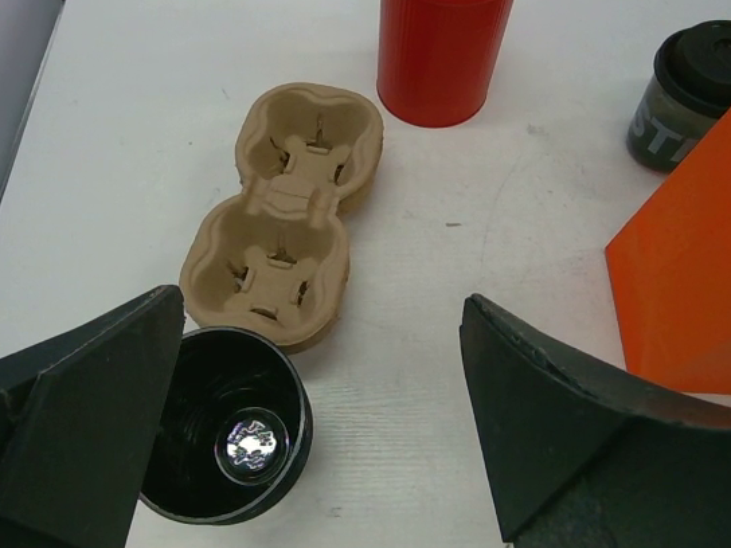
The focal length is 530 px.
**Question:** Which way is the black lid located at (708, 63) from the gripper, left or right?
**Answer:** right

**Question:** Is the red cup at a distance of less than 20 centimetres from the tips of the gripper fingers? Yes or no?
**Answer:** no

